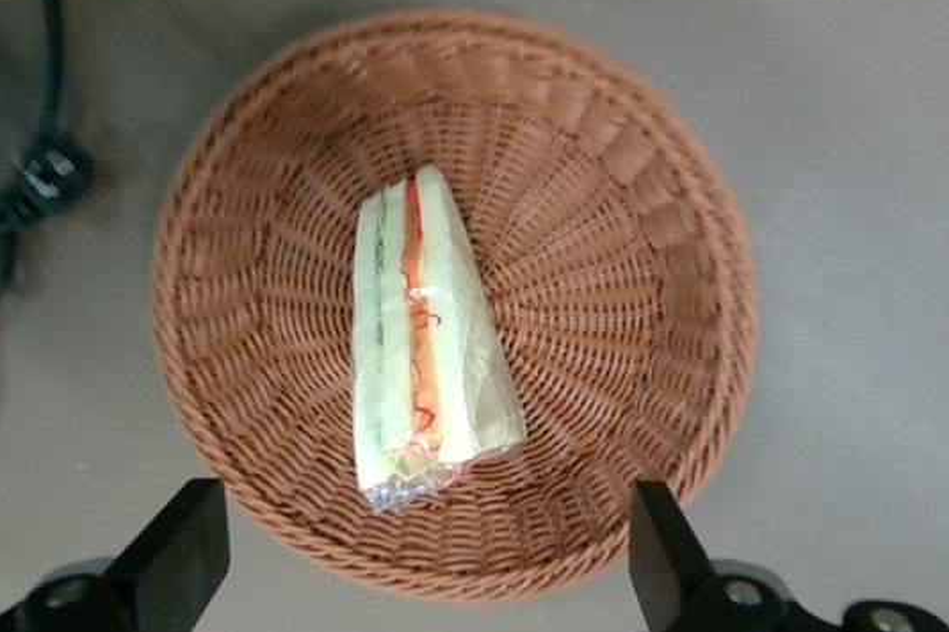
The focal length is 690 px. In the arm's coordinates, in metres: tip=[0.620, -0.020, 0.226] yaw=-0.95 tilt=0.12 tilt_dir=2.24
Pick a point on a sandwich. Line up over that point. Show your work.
Sandwich: at (428, 349)
Going straight down, the gripper lands at: (506, 301)
Offset right in the image ≈ -0.026 m
Offset up in the image ≈ -0.001 m
Image right, in the arm's axes = (cos(yaw), sin(yaw)) = (cos(-0.95), sin(-0.95)) = (0.582, -0.813)
Image up, in the arm's axes = (-sin(yaw), cos(yaw)) = (0.813, 0.582)
Move = offset right × image right + offset up × image up = -0.026 × (0.582, -0.813) + (-0.001) × (0.813, 0.582) = (-0.016, 0.021) m
Target = tip + move = (0.620, -0.020) + (-0.016, 0.021) = (0.604, 0.001) m
Distance to move = √((-0.016)² + 0.021²) = 0.026 m
Lined up before moving (within 0.02 m)? 0.026 ≥ 0.02, so no
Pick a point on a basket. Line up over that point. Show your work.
Basket: at (625, 189)
Going straight down, the gripper lands at: (506, 301)
Offset right in the image ≈ 0.060 m
Offset up in the image ≈ 0.059 m
Image right, in the arm's axes = (cos(yaw), sin(yaw)) = (cos(-0.95), sin(-0.95)) = (0.582, -0.813)
Image up, in the arm's axes = (-sin(yaw), cos(yaw)) = (0.813, 0.582)
Move = offset right × image right + offset up × image up = 0.060 × (0.582, -0.813) + 0.059 × (0.813, 0.582) = (0.083, -0.014) m
Target = tip + move = (0.620, -0.020) + (0.083, -0.014) = (0.703, -0.034) m
Distance to move = √(0.083² + (-0.014)²) = 0.084 m
Lined up before moving (within 0.02 m)? 0.084 ≥ 0.02, so no
